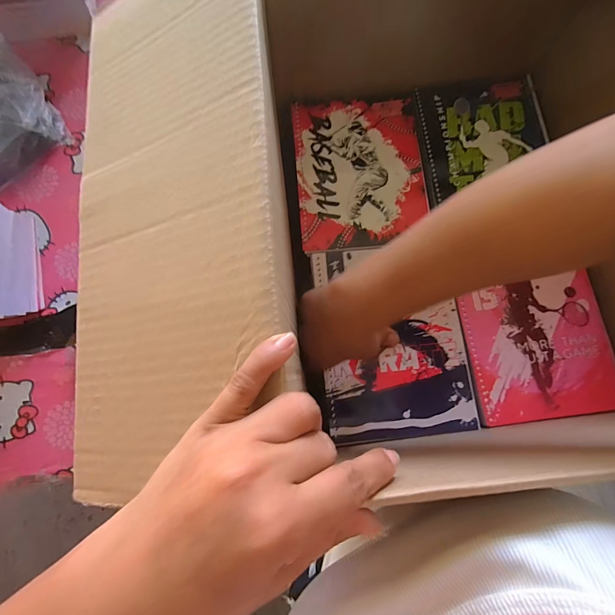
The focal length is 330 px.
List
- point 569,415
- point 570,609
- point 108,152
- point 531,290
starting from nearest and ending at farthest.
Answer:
point 570,609 < point 108,152 < point 569,415 < point 531,290

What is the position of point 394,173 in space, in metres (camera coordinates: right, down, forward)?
(0.102, -0.158, 0.383)

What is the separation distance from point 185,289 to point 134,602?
14.4 cm

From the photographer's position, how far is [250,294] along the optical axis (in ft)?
0.577

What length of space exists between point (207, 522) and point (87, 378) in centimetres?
16.0

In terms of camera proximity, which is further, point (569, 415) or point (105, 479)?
point (569, 415)

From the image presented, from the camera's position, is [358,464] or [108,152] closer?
[358,464]

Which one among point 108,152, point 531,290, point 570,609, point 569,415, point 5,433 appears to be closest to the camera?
point 570,609

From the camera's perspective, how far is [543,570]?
0.469ft

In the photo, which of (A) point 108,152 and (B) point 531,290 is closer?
(A) point 108,152

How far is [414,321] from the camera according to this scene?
1.131 feet

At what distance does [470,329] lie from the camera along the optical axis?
0.342 m

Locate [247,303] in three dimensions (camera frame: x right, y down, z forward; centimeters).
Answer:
(-3.2, -0.2, 17.5)

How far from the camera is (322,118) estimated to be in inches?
15.68

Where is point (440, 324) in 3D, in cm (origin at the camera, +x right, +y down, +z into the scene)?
(14.1, 1.8, 34.3)

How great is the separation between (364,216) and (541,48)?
0.302m

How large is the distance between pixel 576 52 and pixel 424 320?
13.82 inches

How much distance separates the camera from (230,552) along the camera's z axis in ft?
0.379

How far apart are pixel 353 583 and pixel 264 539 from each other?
0.114 metres

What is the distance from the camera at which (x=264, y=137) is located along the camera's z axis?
0.626 feet

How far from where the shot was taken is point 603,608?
4.91 inches

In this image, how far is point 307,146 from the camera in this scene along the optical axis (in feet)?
1.274

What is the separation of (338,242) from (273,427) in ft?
0.849
